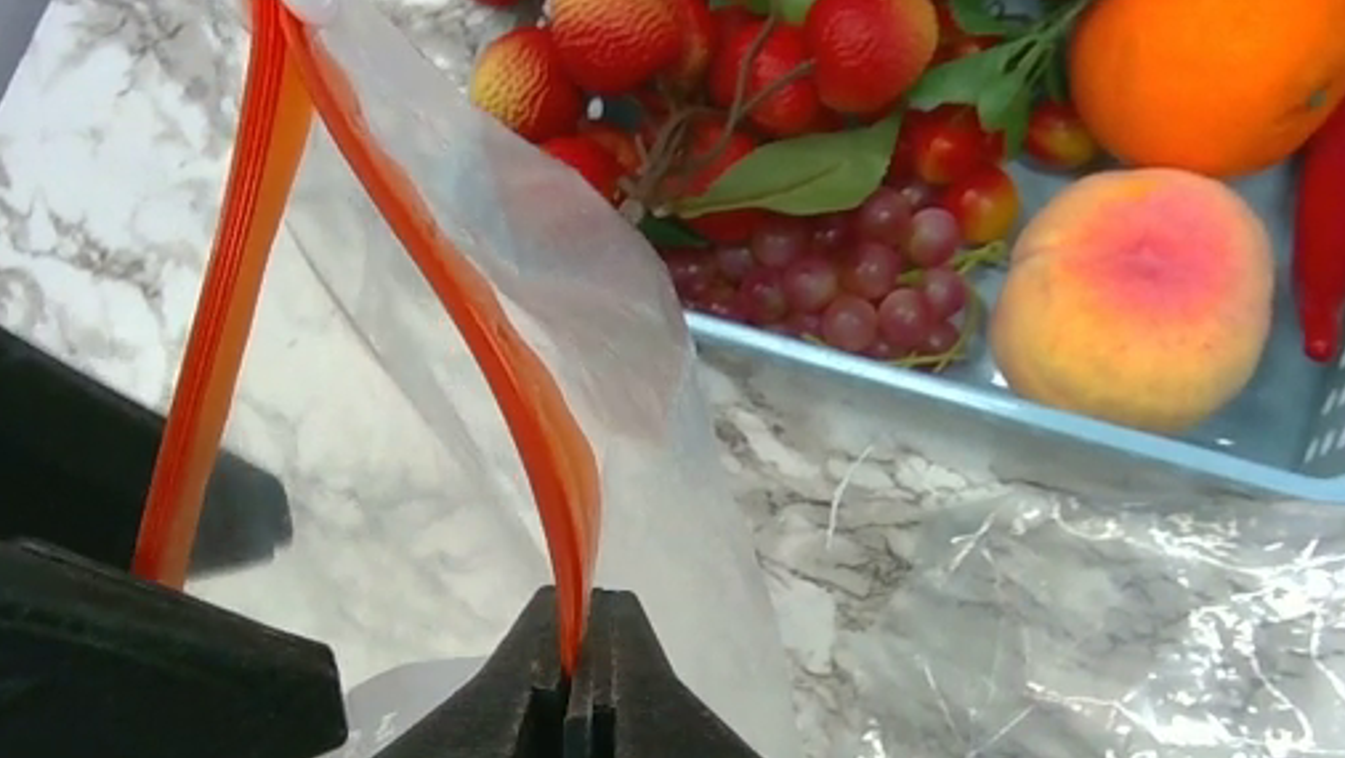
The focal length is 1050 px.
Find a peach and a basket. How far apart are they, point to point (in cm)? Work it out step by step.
Peach: pixel (1136, 301), depth ≈ 27.8 cm
Basket: pixel (1335, 432), depth ≈ 28.1 cm
Difference across the image ≈ 6.6 cm
Depth difference = 28.1 − 27.8 = 0.3 cm
Total distance = √(difference across the image² + depth difference²) = √(6.6² + 0.3²) = 6.6 cm
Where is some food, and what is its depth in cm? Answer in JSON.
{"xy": [1213, 62], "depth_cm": 28.2}
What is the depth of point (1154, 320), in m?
0.276
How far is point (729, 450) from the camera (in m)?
0.395
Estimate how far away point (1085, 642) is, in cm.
33.9
